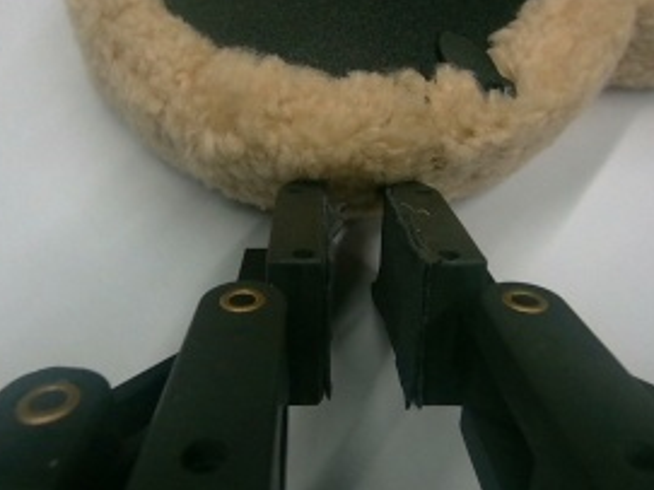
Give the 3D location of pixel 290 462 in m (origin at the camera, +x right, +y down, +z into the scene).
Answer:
(-0.007, 0.040, 0.095)

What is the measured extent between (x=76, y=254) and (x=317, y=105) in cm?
6.1

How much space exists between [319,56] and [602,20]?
0.191ft

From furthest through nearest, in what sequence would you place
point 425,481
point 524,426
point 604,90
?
point 604,90 > point 425,481 > point 524,426

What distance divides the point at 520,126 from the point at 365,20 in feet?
0.140

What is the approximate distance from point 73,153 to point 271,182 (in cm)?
5.4

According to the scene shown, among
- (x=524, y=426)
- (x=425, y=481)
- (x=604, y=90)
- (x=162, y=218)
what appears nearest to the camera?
(x=524, y=426)

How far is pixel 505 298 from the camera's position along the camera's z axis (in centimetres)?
7.4

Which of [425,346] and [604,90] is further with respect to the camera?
[604,90]

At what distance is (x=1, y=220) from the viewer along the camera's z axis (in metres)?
0.114

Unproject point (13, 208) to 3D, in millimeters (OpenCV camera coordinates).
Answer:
(-70, -8, 115)

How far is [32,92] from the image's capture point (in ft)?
0.424

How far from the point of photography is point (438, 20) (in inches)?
4.54

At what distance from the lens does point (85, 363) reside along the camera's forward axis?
0.332 feet

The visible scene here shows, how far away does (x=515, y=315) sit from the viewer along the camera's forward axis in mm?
71

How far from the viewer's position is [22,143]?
123 millimetres

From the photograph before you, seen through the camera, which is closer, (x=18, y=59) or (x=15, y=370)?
(x=15, y=370)

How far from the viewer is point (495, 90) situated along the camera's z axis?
103 mm

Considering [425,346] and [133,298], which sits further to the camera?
[133,298]

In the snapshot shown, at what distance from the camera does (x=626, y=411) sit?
5.5 cm

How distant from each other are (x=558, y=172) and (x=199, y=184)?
8.4 cm

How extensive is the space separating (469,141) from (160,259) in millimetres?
68

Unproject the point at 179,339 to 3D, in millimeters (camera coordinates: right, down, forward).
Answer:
(-29, 19, 104)
